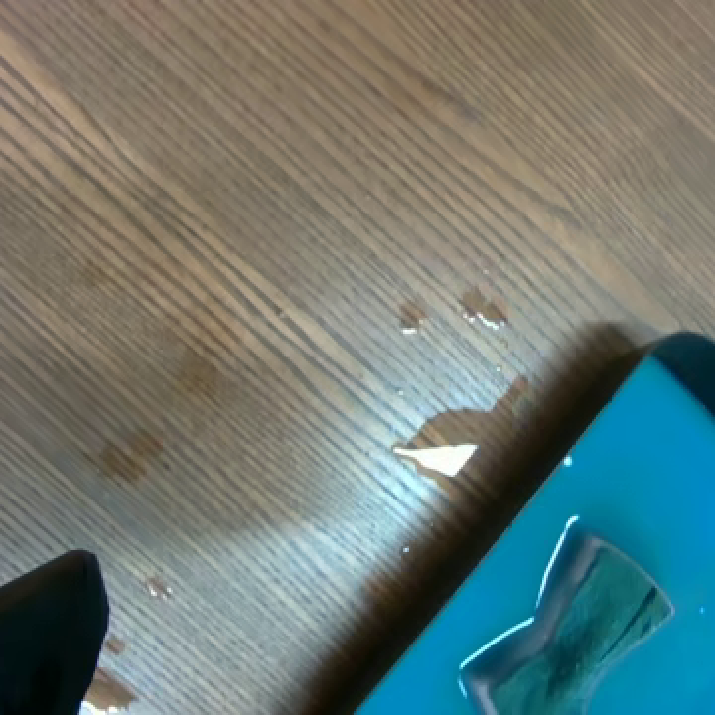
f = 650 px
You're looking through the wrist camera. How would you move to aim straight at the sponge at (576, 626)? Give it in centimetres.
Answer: 6.7 centimeters right; 15.1 centimeters down.
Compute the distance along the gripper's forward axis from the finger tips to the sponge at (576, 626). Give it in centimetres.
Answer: ~12.5 centimeters.
